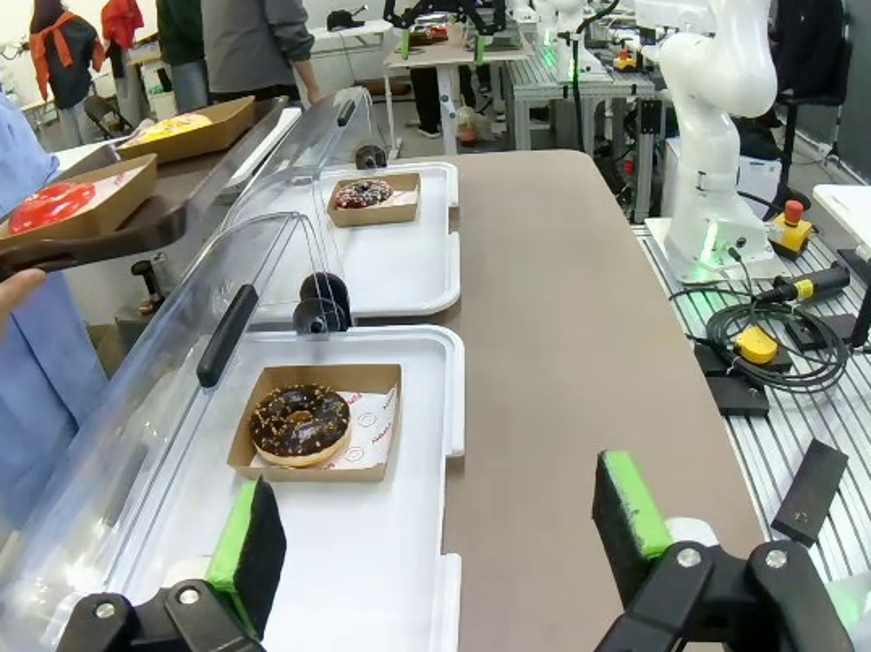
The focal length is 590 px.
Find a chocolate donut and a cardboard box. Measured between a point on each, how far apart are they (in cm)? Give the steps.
Chocolate donut: at (298, 424), depth ≈ 51.9 cm
Cardboard box: at (368, 379), depth ≈ 57.1 cm
Difference in the image plane ≈ 7.1 cm
Depth difference = 57.1 − 51.9 = 5.2 cm
Total distance = √(difference in the image plane² + depth difference²) = √(7.1² + 5.2²) = 8.8 cm
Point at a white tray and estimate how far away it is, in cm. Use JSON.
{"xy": [368, 599], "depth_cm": 39.1}
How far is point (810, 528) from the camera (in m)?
0.487
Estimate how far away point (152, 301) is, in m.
1.659
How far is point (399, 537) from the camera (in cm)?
43.4
